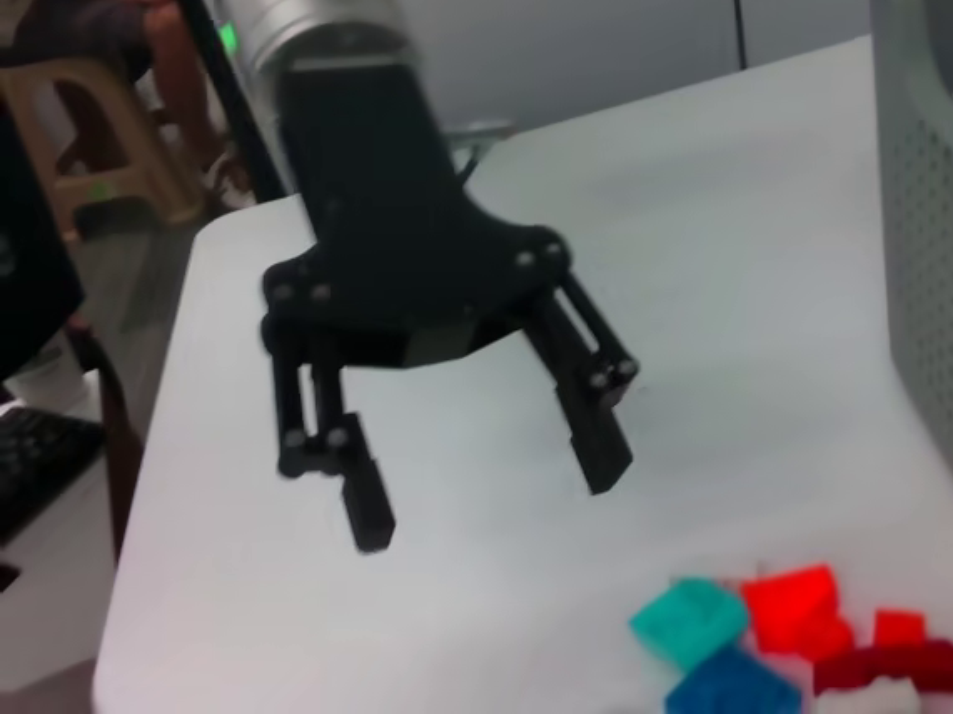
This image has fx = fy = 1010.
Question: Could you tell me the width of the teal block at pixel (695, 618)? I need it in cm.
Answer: 3.5

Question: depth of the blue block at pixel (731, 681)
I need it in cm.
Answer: 33.3

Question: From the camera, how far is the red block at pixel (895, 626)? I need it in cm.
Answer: 33.8

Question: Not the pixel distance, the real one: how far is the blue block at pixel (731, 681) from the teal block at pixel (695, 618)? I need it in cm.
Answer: 2.4

